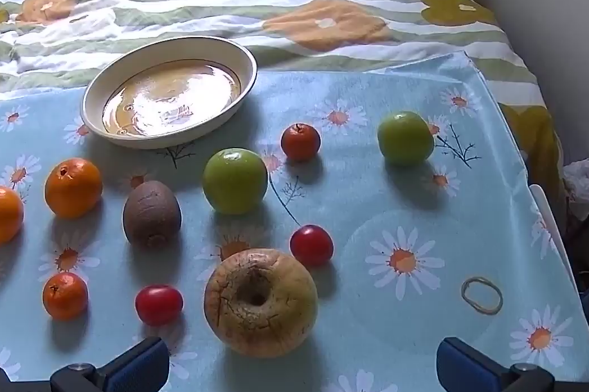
Operator: Please check if the small red-orange fruit's width goes beyond 60 mm. Write 1 for yes and 0 for no.
Robot: 0
Operator: Kindly provide the distance between the light blue daisy cloth at x=407, y=346 and the small red-orange fruit at x=300, y=141. No need to be exact. Use a full sentence.
Robot: The straight-line distance between the light blue daisy cloth and the small red-orange fruit is 202 mm.
Operator: Which is further into the scene, the big wrinkled yellow apple or the empty cream bowl? Use a full sentence.
Robot: Between the big wrinkled yellow apple and the empty cream bowl, the greater distance from the camera belongs to the empty cream bowl.
